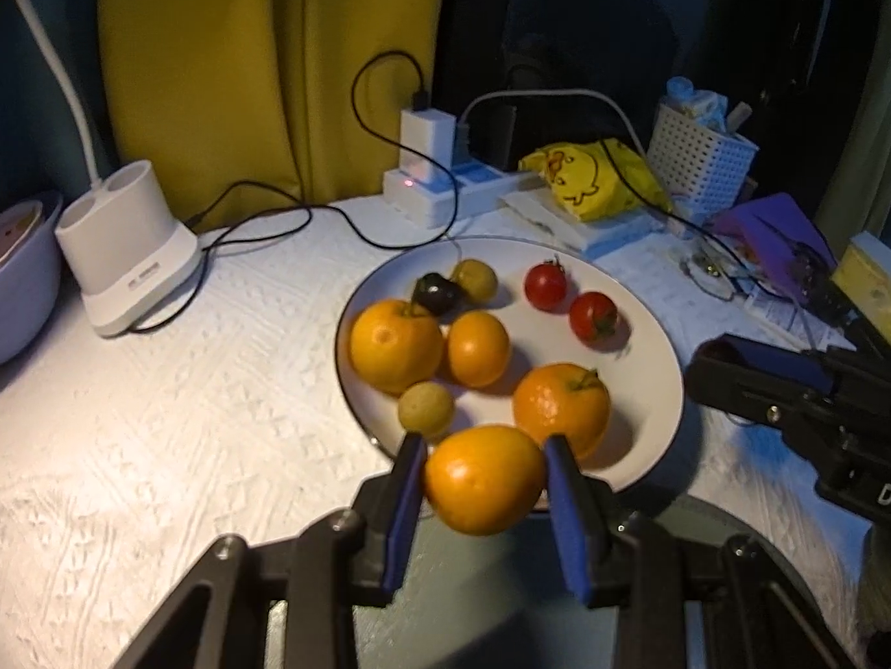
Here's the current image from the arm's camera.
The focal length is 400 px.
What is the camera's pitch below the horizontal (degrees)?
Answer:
~45 degrees
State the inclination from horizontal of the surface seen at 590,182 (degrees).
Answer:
~59 degrees
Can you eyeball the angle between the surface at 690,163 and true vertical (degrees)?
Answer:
~2 degrees
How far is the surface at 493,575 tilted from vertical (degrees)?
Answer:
~90 degrees
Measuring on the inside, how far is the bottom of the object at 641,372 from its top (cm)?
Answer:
~2.4 cm
